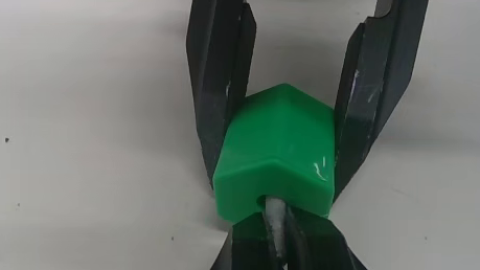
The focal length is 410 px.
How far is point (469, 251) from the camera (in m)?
0.11
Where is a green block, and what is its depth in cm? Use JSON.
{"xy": [276, 154], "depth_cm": 9.3}
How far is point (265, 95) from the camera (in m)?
0.11
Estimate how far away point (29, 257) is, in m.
0.11
